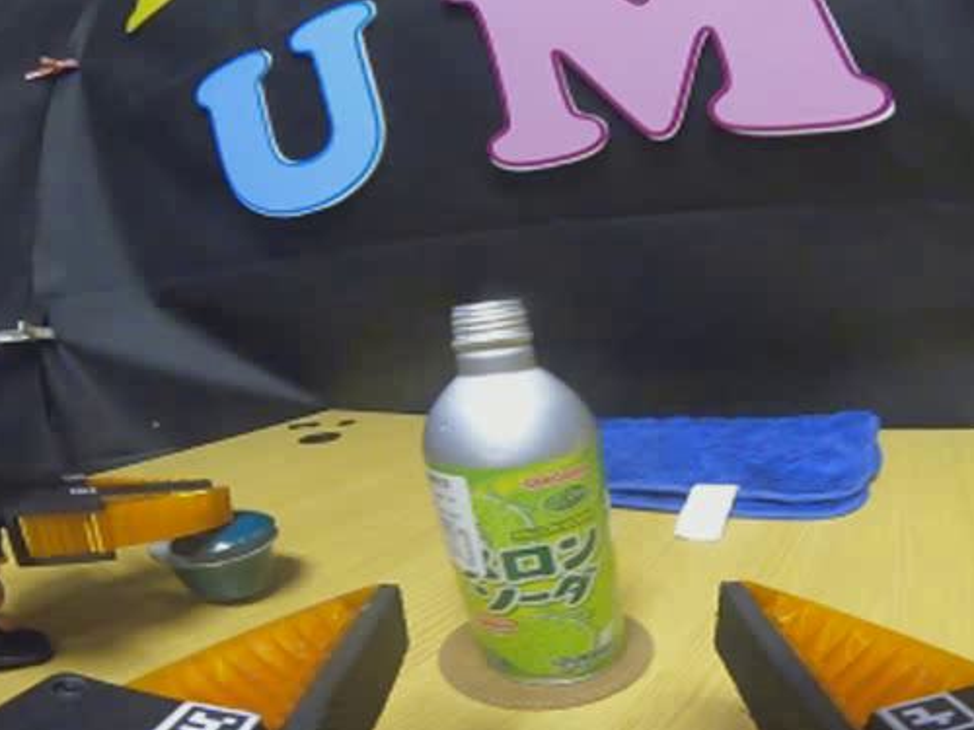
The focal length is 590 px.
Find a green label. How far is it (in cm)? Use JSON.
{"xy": [526, 512], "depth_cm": 19.1}
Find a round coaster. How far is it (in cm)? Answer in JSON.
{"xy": [476, 678], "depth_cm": 23.1}
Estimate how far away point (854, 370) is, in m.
0.469
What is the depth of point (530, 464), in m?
0.188
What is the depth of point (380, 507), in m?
0.448
